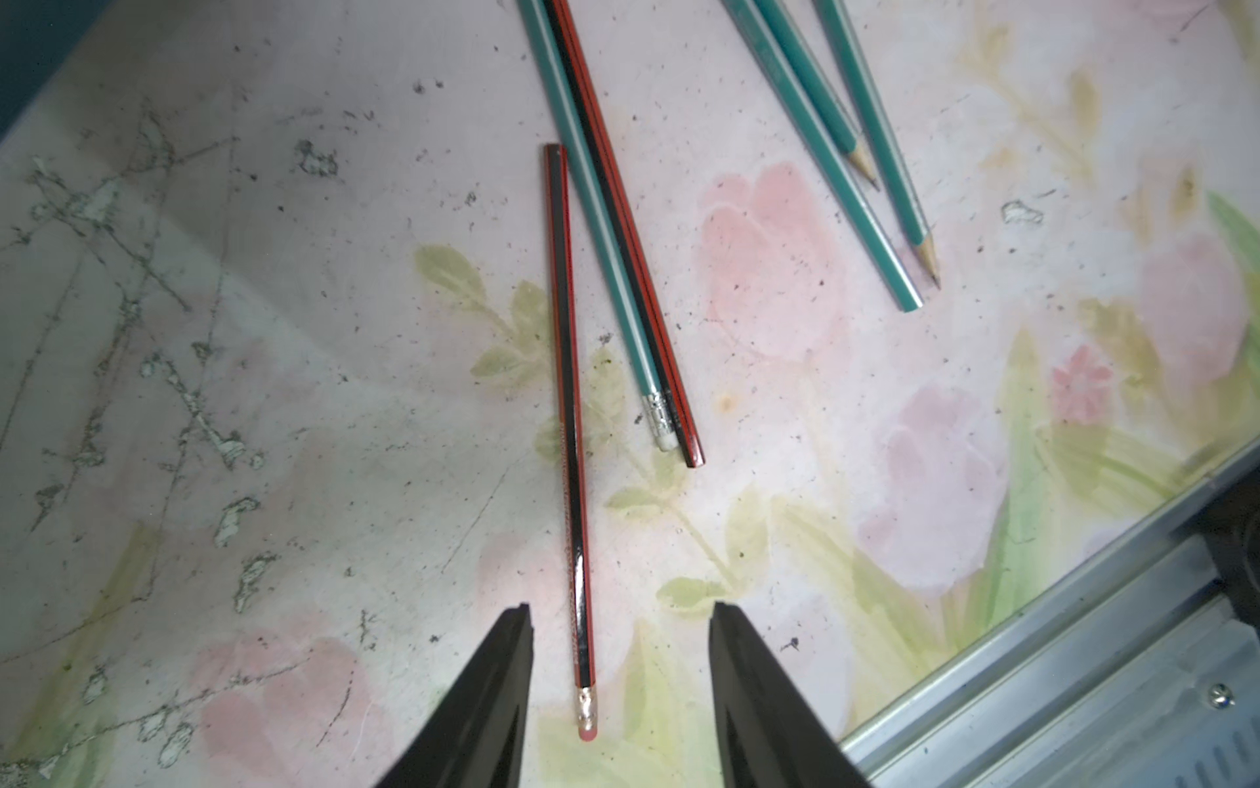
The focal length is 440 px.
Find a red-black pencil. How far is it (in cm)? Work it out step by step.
Location: (569, 410)
Endpoints: (554, 144), (588, 740)
Span in pixels = √((588 − 554)² + (740 − 144)²) = 597 px
Real span ≈ 19.4 cm
Distance from the camera = focal length × real span / span in pixels = 440 × 19.4 / 597 = 14.3 cm
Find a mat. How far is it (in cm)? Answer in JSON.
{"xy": [273, 410], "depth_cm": 14.3}
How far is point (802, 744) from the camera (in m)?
0.060
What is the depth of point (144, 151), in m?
0.133
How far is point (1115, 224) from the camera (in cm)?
17.7
